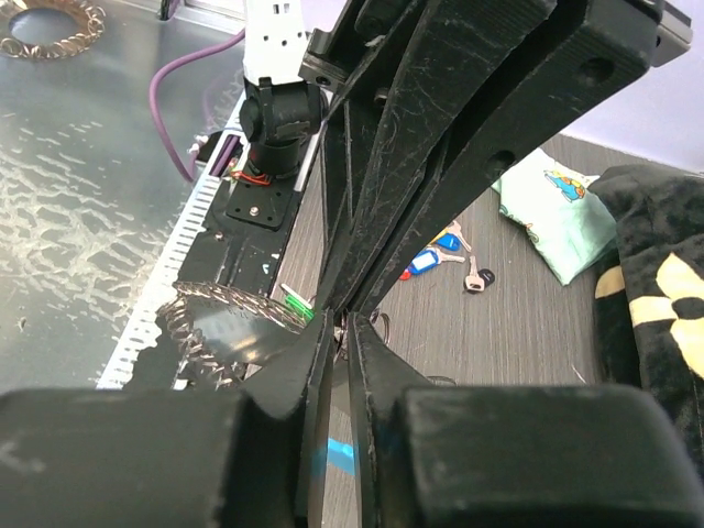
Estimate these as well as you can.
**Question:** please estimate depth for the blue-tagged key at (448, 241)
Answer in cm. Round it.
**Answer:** ~57 centimeters.

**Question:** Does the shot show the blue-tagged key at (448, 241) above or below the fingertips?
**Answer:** Above.

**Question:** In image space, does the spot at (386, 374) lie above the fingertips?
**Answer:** No.

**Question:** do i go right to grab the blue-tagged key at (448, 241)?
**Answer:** Yes.

